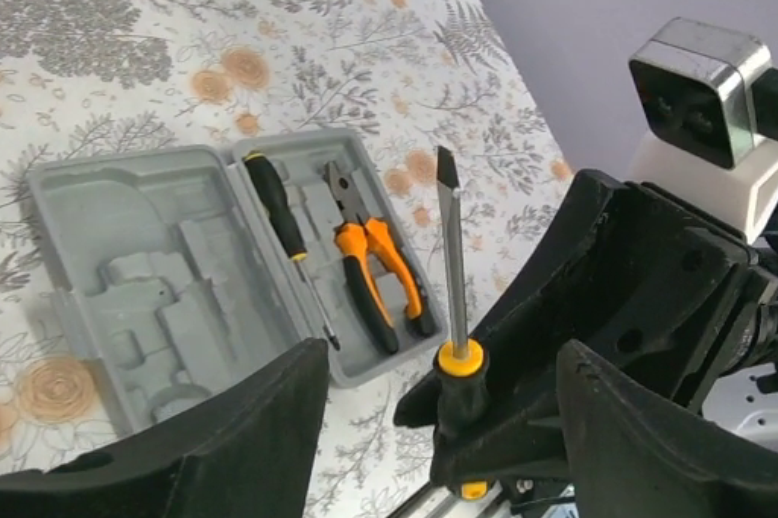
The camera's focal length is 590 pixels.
the open grey case seen at column 132, row 272 fingertip range (inches) = 11.2
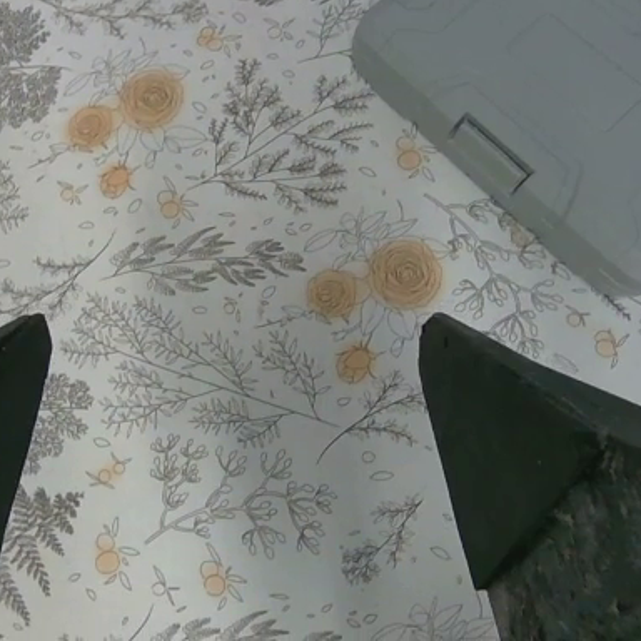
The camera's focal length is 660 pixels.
the flat grey plastic case seen at column 563, row 89 fingertip range (inches) = 10.0
